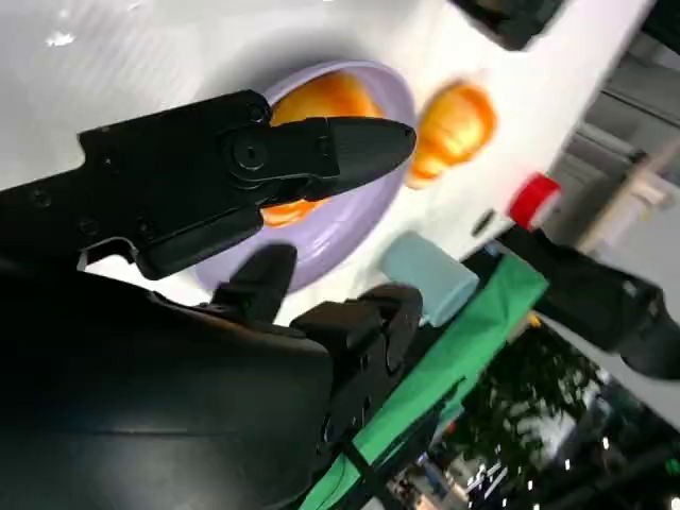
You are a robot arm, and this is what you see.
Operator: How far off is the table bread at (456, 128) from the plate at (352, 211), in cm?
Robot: Close to 12cm.
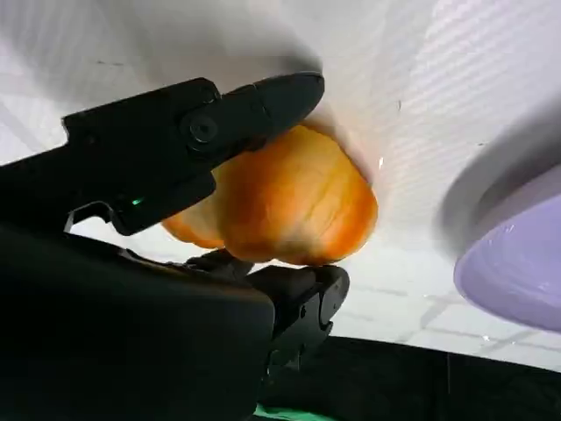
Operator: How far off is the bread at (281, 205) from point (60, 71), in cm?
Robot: Close to 11cm.
